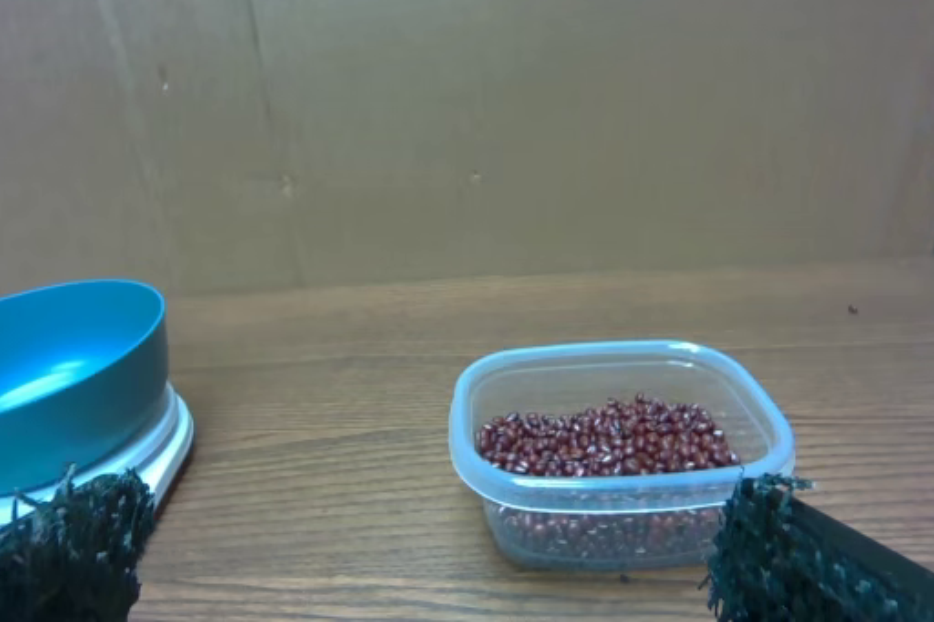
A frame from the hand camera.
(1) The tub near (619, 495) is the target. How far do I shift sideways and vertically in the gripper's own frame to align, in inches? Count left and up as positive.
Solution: [-3.0, -4.4]
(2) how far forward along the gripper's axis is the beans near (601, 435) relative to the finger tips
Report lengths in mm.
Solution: 188
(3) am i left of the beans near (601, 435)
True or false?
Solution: True.
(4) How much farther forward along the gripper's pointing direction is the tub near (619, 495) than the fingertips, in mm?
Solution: 121
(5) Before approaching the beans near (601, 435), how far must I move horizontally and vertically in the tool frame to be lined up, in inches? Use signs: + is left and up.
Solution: [-3.4, -5.2]
